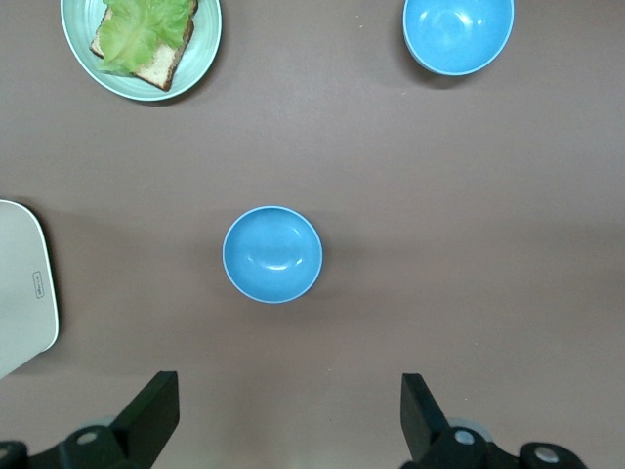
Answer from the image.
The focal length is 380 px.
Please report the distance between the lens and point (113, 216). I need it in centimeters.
about 54.5 centimeters
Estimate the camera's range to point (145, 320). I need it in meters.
about 0.580 meters
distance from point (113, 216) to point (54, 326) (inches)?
about 7.5 inches
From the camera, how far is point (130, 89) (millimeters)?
about 495 millimeters
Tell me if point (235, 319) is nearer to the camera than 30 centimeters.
no
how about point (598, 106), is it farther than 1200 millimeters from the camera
no
